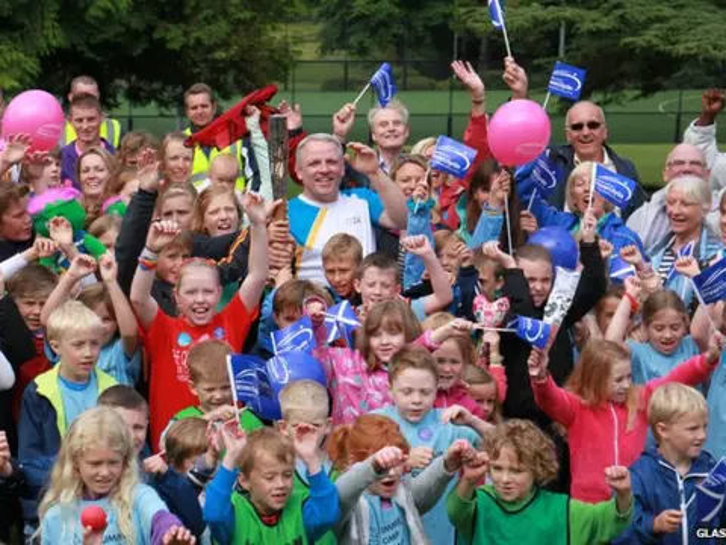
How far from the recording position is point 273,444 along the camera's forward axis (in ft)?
22.0

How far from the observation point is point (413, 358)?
7610 mm

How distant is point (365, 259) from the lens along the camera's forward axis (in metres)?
8.78

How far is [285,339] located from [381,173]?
1.69 metres

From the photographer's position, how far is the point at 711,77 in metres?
28.3

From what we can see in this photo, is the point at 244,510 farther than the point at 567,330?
No

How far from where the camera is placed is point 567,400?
26.6 feet

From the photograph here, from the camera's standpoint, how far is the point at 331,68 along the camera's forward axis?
49433 millimetres

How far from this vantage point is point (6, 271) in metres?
9.02

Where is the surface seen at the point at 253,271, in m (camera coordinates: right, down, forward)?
(-0.52, 0.00, 8.55)

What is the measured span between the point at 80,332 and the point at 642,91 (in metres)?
16.3

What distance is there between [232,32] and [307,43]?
31193 millimetres

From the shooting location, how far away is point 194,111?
12.6m

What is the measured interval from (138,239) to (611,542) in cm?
286

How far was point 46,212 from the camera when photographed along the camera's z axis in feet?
31.5

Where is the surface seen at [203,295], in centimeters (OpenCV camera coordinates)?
(-74, 11, 841)

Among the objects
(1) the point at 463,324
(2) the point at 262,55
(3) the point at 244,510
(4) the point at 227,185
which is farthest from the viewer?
(2) the point at 262,55

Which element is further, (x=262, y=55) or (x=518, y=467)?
(x=262, y=55)

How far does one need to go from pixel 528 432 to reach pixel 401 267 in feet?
7.95

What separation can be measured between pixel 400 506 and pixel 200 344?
4.42ft

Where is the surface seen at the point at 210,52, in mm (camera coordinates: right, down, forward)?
(-1868, -2706, 22318)

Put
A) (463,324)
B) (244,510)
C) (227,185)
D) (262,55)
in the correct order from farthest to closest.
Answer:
1. (262,55)
2. (227,185)
3. (463,324)
4. (244,510)

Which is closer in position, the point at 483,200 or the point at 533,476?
the point at 533,476
